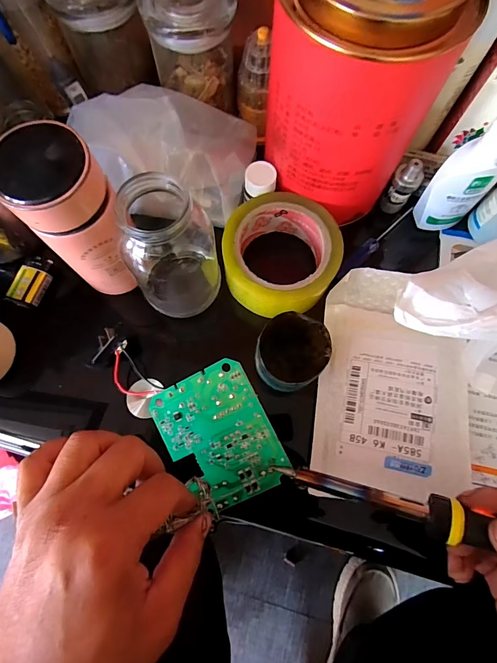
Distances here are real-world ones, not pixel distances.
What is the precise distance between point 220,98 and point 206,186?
0.098 metres

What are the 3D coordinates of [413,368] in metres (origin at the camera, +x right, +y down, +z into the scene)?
(0.142, 0.032, 0.299)

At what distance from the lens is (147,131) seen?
0.302m

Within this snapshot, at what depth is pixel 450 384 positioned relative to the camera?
0.975 ft

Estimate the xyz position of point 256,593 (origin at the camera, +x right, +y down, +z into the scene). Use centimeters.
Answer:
(1.5, 46.3, 61.6)

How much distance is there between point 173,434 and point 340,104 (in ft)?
0.867

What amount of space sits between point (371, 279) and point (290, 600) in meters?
0.598

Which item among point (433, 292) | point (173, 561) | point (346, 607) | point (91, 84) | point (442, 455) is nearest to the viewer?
point (173, 561)

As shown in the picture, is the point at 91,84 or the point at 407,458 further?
the point at 91,84

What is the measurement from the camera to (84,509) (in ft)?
0.573

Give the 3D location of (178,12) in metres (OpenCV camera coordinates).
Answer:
(-0.056, -0.256, 0.279)

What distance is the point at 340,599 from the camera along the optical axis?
590 mm

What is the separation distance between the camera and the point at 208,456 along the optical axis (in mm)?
269

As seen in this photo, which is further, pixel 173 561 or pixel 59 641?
pixel 173 561

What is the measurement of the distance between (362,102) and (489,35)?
128 mm

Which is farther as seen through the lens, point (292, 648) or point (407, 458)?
point (292, 648)

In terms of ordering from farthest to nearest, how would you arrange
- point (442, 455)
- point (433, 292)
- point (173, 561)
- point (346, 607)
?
1. point (346, 607)
2. point (442, 455)
3. point (433, 292)
4. point (173, 561)

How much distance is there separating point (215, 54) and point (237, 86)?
1.28 inches

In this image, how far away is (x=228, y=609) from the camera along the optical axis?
0.607m

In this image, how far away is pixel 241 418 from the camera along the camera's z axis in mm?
265

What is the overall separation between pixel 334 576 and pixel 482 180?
2.128 feet

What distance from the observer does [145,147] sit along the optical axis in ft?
0.981

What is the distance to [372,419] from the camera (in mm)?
290
